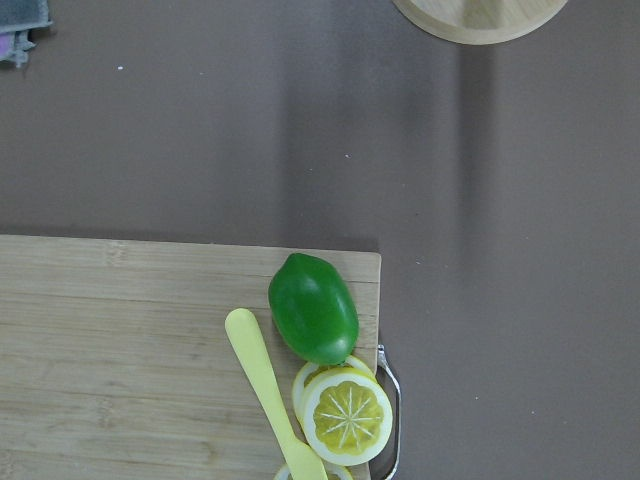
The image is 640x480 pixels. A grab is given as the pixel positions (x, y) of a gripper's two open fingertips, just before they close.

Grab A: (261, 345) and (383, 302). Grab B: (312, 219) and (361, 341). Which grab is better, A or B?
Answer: A

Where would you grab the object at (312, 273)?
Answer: [[267, 330], [363, 282]]

